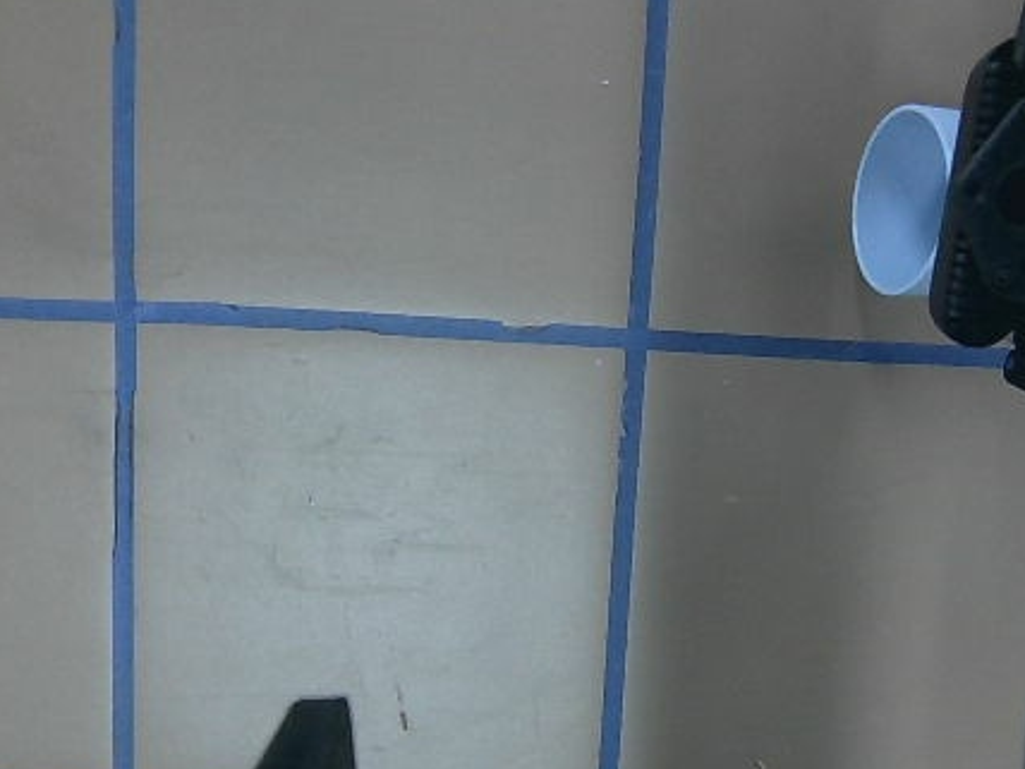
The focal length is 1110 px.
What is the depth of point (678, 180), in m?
0.522
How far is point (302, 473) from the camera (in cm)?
53.3
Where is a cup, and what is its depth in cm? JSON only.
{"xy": [906, 161], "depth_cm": 44.7}
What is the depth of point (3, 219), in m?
0.523
